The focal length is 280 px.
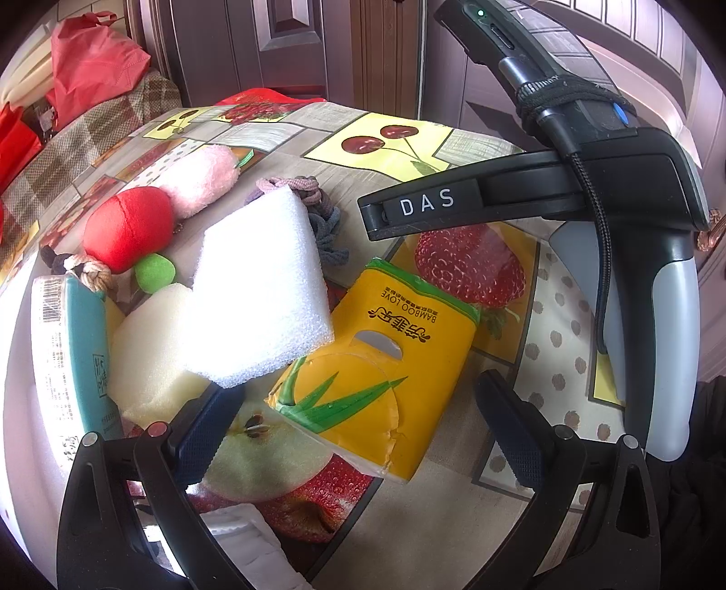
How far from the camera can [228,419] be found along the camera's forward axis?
0.294 feet

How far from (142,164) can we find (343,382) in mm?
387

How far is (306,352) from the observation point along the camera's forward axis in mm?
79

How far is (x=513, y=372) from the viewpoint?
0.110m

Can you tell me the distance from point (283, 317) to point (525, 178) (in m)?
0.080

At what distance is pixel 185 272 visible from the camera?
147 mm

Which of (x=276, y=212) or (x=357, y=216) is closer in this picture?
(x=276, y=212)

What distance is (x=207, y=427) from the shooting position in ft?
0.243

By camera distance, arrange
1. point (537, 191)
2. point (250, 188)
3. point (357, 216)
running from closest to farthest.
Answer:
point (537, 191)
point (357, 216)
point (250, 188)

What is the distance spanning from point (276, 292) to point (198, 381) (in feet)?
0.155

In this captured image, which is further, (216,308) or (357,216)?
(357,216)

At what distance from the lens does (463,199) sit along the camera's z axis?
0.269 feet

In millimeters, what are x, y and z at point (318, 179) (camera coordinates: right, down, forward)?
(-31, -88, 196)

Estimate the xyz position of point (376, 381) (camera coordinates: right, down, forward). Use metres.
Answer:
(0.005, 0.026, 0.083)

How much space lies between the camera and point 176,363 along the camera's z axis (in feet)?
0.280

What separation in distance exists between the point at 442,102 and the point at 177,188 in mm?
486

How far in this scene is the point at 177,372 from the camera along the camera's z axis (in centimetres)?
8.3

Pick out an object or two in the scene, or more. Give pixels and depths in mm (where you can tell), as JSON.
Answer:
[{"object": "yellow tissue pack", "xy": [390, 363], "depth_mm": 87}, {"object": "pale yellow sponge", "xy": [150, 354], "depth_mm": 88}, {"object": "white ribbed cloth", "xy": [254, 536]}, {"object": "knotted rope", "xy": [322, 218]}, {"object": "teal packet", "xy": [77, 363]}, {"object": "pink plush", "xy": [200, 182], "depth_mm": 155}]
